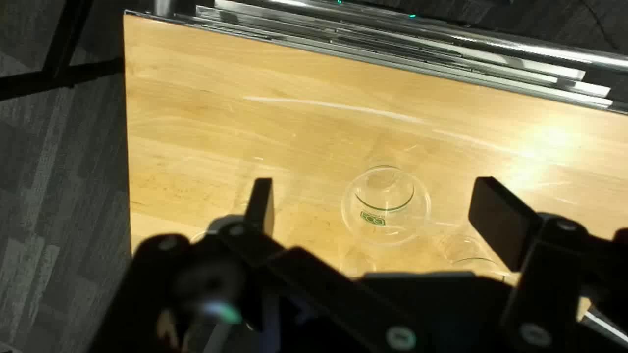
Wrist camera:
Tell me how much more distant the surface at (599, 95) is than the surface at (409, 296). (Unit: cm) Answer in JSON.

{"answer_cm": 35.1}

Tell me how much more distant the surface at (274, 217) is than the surface at (270, 266). (Unit: cm) Answer in JSON.

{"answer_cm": 44.8}

Tell me how much more distant the surface at (192, 231) is than the surface at (459, 63). (Unit: cm) Answer in JSON.

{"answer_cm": 11.7}

distance the surface at (599, 95) and the surface at (61, 298)
(Unit: cm) Answer in JSON.

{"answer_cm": 239.4}

